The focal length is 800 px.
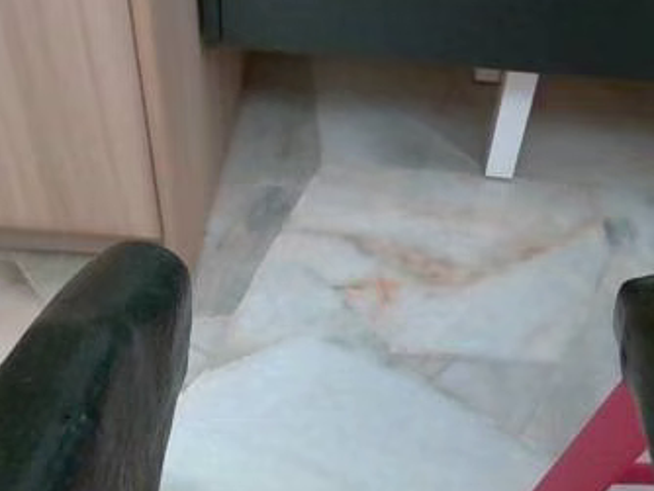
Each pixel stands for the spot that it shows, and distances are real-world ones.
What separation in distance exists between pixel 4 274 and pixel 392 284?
423mm

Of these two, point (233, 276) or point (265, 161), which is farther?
point (265, 161)

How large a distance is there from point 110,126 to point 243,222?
0.28 m

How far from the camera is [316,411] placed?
0.77 meters

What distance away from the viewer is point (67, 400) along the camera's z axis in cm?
6.6

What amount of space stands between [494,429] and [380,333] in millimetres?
156

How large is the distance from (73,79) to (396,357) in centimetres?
40.9

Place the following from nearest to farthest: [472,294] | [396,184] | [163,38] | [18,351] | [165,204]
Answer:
[18,351] < [163,38] < [165,204] < [472,294] < [396,184]

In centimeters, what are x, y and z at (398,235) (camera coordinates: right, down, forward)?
(8.5, -1.1, 95.5)

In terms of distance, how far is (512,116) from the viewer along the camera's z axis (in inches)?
38.19

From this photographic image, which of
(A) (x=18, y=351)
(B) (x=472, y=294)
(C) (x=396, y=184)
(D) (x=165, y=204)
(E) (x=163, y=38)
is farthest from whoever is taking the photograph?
(C) (x=396, y=184)

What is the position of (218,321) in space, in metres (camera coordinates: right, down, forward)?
(-0.114, 0.081, 0.844)

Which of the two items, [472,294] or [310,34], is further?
[472,294]

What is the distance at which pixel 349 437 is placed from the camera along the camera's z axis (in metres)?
0.75

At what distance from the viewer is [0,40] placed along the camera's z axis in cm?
65.1

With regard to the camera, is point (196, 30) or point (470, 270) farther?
point (470, 270)

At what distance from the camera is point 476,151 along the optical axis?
3.551ft

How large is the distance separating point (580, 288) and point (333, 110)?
0.43 meters

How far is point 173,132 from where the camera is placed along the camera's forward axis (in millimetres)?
739

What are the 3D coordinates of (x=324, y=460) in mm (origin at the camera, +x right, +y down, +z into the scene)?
(-3, 198, 733)

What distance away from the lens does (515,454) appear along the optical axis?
745 millimetres

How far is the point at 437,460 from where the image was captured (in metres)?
0.74

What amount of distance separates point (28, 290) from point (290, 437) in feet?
1.09
